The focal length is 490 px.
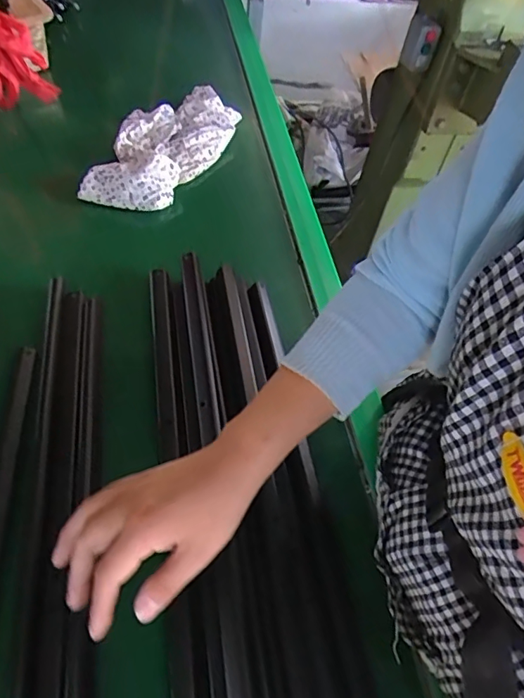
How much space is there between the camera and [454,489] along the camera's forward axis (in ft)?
1.021

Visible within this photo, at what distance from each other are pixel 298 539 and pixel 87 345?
12.35 inches

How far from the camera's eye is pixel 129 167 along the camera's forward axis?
678mm

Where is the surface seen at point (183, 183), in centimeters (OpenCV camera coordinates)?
(-11.3, -24.0, 71.6)

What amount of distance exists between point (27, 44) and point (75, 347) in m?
0.469

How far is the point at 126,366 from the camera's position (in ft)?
1.956

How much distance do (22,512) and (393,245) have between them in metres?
0.406

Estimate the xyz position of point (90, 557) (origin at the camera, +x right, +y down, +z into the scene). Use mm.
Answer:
(-121, 147, 348)

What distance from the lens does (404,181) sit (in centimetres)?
117.4

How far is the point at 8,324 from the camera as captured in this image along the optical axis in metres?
0.553

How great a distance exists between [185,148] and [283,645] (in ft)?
2.132

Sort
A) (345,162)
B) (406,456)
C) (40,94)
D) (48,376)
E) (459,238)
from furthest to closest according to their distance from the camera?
(345,162)
(40,94)
(48,376)
(406,456)
(459,238)

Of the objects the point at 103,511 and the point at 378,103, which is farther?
the point at 378,103

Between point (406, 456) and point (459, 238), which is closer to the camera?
point (459, 238)

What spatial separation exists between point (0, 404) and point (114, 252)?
308mm

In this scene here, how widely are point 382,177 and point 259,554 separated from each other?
3.313 ft

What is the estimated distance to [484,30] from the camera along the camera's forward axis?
89.0 cm

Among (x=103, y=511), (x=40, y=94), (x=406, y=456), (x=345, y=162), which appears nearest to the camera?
(x=103, y=511)

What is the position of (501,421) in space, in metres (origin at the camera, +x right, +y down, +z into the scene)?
(0.118, 0.036, 0.242)

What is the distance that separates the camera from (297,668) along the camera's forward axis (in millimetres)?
396

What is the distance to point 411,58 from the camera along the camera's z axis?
95.8cm

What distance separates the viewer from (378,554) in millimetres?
398

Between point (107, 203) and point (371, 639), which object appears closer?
point (371, 639)
